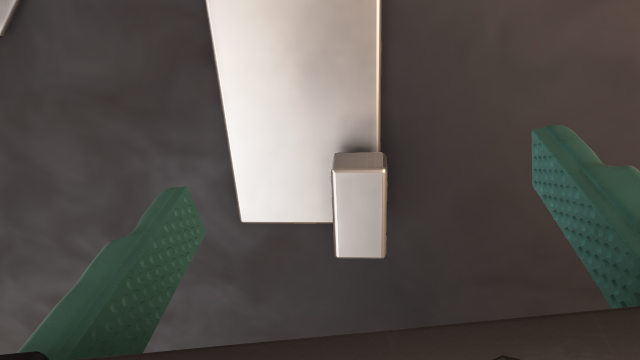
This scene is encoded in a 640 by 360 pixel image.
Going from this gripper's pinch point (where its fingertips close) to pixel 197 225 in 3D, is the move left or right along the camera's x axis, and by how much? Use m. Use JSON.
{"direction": "left", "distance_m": 0.054}

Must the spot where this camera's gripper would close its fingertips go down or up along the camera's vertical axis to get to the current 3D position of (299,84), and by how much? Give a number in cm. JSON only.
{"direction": "up", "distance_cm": 5.3}

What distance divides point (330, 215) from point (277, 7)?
0.126m

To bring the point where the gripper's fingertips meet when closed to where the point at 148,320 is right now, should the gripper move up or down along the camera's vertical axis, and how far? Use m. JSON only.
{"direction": "down", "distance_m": 0.036}

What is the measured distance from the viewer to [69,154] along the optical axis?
0.291m

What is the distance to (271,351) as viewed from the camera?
0.066 m

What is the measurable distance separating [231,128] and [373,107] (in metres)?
0.082

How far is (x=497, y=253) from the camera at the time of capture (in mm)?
298

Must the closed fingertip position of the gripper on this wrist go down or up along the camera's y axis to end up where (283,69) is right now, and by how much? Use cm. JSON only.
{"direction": "up", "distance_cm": 6.1}

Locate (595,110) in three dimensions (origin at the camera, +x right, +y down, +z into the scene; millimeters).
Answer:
(148, -37, 248)

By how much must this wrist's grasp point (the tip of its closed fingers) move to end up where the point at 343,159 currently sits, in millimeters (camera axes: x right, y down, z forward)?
(2, -13, 96)

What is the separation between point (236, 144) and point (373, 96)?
84 mm

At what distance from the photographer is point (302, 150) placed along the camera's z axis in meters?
0.269

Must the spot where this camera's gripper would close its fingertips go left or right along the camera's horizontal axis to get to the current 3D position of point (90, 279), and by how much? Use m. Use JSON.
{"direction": "left", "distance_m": 0.070}

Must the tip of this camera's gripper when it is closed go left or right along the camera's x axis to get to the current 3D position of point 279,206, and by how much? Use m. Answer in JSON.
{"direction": "left", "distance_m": 0.036}

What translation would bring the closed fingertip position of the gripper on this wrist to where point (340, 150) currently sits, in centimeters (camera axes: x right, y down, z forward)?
(0.1, -1.9, 11.4)

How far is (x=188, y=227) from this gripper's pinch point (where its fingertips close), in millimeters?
57

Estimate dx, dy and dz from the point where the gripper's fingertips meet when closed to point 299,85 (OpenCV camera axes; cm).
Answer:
(-2.2, -5.3, 9.8)

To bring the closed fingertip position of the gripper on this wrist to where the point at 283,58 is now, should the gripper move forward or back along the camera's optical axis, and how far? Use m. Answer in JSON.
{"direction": "forward", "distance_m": 0.092}

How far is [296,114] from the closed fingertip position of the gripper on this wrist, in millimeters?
115
